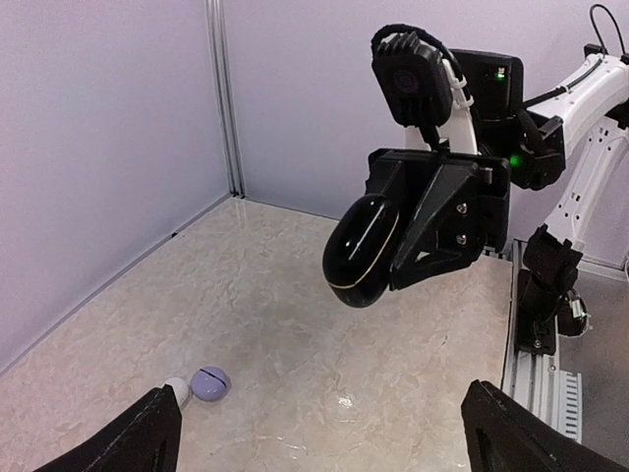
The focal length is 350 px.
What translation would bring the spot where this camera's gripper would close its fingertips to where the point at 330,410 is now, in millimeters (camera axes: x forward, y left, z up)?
(302, -18, -166)

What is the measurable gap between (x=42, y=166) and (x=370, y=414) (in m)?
0.65

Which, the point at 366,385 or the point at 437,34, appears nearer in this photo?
the point at 366,385

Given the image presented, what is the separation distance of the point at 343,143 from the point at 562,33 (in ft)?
1.71

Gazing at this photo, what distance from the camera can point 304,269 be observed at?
63.7cm

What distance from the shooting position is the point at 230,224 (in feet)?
2.59

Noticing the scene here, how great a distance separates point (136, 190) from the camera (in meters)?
0.67

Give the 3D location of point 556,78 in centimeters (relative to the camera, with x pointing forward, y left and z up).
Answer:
(47.5, -43.5, 28.5)

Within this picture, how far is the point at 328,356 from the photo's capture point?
469mm

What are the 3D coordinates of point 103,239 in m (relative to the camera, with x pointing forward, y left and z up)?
(0.624, 0.435, -0.006)

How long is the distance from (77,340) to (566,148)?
74.9cm

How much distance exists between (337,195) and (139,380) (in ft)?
1.96

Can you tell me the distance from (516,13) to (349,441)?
714 mm

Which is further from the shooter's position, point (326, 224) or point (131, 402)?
point (326, 224)

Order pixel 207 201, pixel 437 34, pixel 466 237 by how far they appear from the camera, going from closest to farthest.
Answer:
pixel 466 237 < pixel 437 34 < pixel 207 201

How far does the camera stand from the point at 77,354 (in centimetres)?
46.2

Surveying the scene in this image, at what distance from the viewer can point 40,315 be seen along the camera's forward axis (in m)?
0.51

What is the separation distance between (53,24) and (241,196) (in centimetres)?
66.8

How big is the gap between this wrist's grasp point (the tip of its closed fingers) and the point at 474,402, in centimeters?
4.8

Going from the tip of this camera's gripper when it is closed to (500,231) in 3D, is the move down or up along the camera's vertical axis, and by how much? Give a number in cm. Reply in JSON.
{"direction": "up", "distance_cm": 5.4}

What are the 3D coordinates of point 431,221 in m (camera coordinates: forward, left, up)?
(0.168, -0.059, 0.008)

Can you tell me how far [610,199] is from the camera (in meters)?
0.52

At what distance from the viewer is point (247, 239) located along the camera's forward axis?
0.73 metres

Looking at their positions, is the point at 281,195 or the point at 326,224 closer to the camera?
the point at 326,224

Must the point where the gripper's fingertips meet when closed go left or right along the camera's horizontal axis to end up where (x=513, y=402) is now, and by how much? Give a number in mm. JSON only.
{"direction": "right", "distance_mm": 52}

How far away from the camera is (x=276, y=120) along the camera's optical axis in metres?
0.81

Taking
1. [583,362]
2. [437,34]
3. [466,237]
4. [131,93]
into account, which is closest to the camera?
[466,237]
